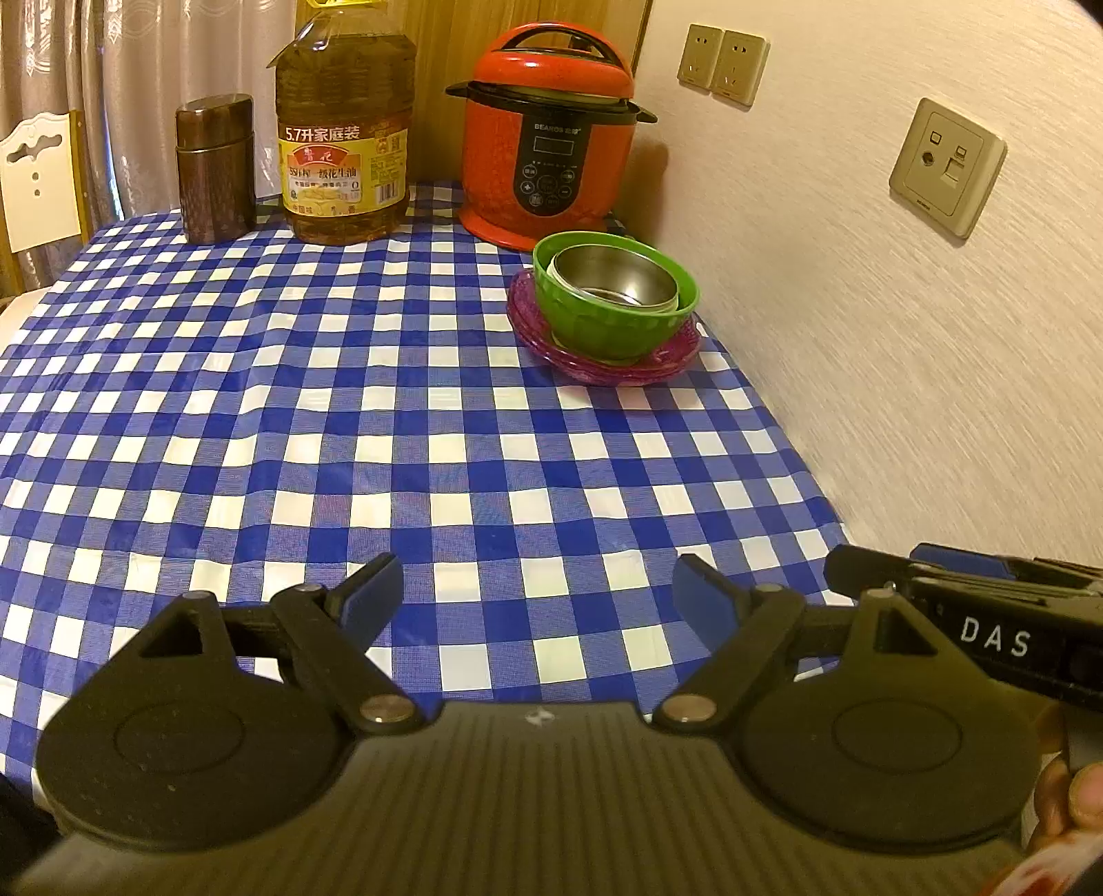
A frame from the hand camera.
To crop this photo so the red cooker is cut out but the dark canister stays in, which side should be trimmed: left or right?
right
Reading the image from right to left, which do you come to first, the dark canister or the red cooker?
the red cooker
